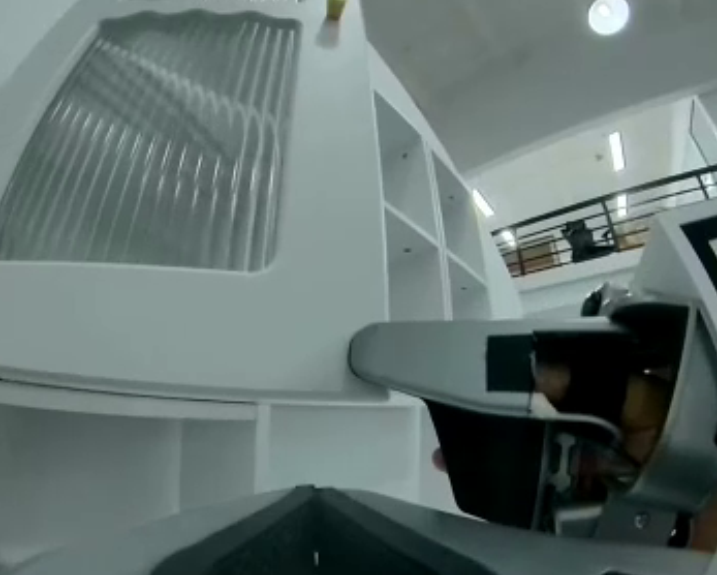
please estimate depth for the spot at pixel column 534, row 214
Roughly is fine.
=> approx. 4.58 meters
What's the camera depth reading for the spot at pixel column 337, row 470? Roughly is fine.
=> approx. 0.60 meters
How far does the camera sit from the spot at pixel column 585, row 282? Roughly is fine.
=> approx. 3.41 meters
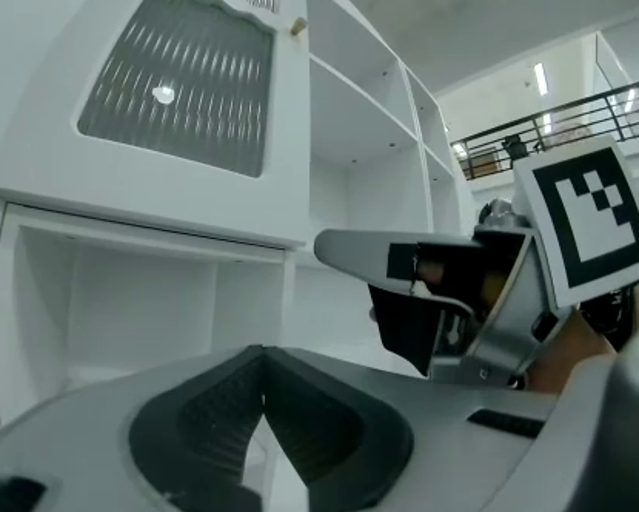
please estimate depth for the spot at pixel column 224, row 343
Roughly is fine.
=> approx. 0.36 meters
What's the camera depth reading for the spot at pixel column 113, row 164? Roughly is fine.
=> approx. 0.12 meters
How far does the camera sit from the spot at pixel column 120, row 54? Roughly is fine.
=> approx. 0.12 meters
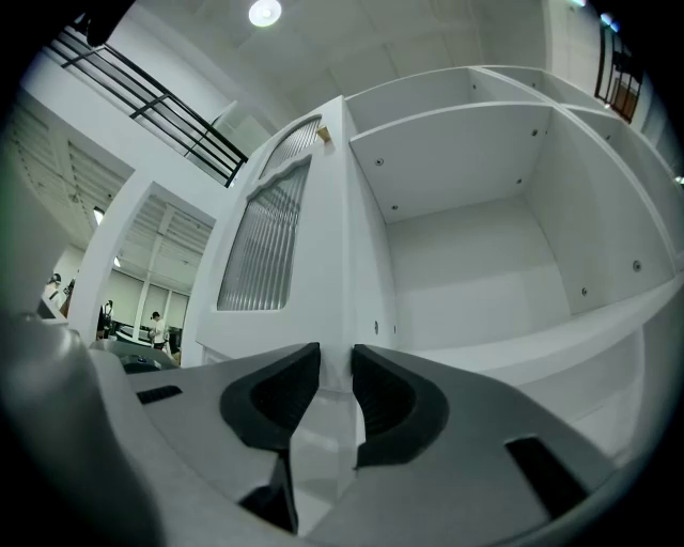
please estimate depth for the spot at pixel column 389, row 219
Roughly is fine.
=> approx. 0.39 meters
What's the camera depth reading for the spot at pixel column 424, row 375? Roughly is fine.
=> approx. 0.06 meters
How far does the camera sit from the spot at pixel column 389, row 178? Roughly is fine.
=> approx. 0.28 meters
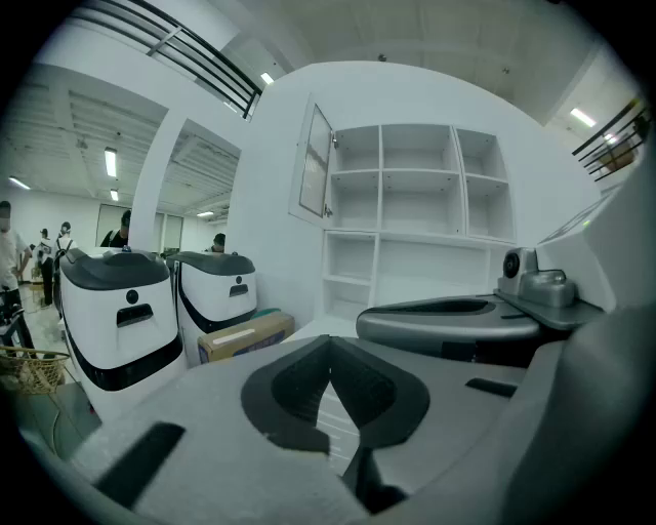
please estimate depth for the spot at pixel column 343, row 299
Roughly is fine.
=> approx. 0.98 meters
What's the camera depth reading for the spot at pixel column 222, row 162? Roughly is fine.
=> approx. 2.02 meters
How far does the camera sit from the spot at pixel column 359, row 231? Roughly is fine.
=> approx. 0.73 meters
